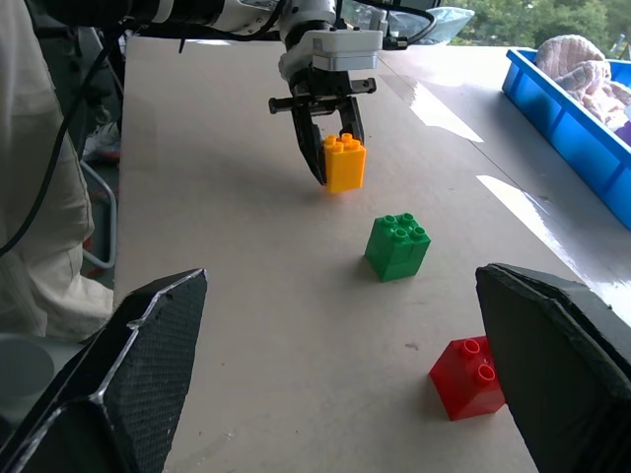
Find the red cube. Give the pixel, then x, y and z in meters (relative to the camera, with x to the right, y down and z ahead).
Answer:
[468, 376], at (0.081, 0.071, 0.198)

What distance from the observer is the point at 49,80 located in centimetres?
51.4

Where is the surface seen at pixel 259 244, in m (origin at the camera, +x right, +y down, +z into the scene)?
(-0.039, 0.004, 0.296)

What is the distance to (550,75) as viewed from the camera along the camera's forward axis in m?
0.522

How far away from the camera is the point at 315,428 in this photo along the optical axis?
0.204 m

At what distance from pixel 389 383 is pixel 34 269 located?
702mm

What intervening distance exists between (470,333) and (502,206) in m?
0.164

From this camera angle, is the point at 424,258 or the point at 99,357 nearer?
the point at 99,357

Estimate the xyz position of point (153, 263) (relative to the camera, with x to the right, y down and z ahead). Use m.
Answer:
(-0.111, 0.017, 0.271)

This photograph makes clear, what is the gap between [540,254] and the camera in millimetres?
324

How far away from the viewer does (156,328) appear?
2.80 inches

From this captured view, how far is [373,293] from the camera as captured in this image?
0.900 ft

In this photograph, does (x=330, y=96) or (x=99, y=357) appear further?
(x=330, y=96)

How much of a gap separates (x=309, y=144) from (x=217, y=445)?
0.761ft

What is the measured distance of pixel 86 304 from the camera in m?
0.808

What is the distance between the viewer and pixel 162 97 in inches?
17.44

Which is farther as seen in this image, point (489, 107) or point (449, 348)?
point (489, 107)

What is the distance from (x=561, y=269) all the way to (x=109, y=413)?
13.74 inches
